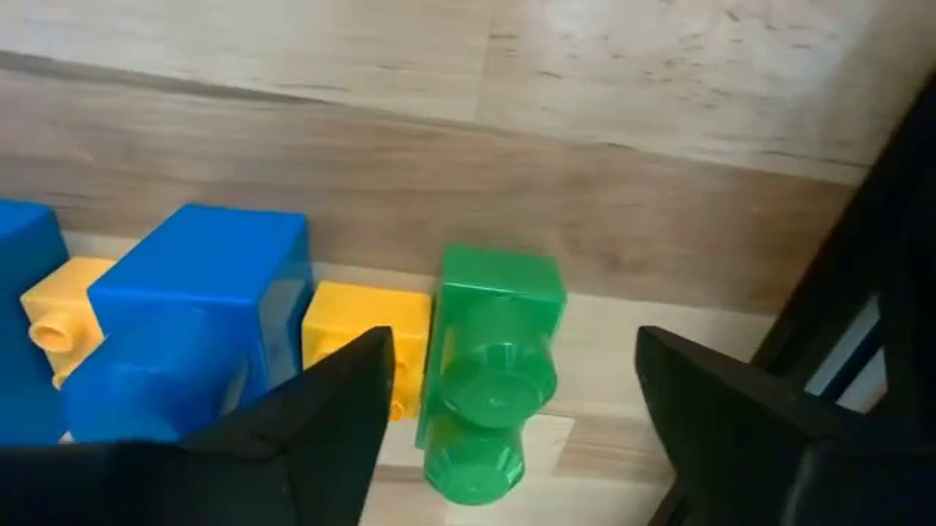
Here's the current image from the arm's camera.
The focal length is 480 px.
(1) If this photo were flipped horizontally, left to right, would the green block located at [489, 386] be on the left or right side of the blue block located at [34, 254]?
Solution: Left
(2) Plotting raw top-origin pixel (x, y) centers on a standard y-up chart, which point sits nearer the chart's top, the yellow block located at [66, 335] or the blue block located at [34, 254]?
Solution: The yellow block
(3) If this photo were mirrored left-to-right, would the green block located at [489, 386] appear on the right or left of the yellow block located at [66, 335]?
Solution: Left
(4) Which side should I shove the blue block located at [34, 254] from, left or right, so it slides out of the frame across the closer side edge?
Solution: Right
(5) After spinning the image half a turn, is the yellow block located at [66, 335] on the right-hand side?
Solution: Yes
